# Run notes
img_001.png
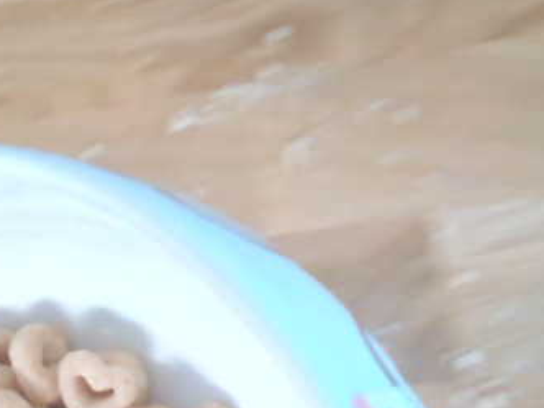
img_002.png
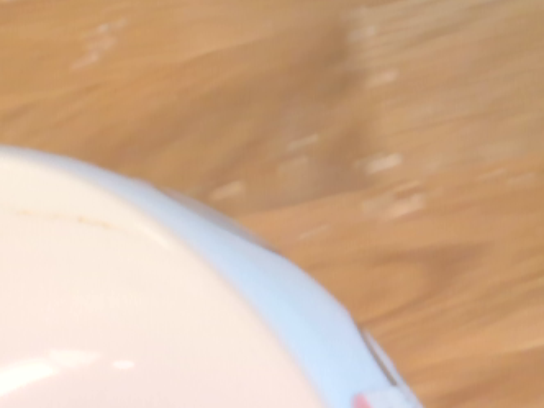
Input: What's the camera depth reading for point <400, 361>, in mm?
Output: 274 mm
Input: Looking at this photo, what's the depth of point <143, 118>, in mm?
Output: 296 mm
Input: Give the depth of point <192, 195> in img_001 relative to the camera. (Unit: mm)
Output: 313 mm
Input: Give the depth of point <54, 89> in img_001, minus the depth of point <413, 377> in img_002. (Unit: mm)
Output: 47 mm
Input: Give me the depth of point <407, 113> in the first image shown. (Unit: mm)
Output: 309 mm
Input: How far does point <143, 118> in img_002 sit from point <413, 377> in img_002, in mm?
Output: 107 mm
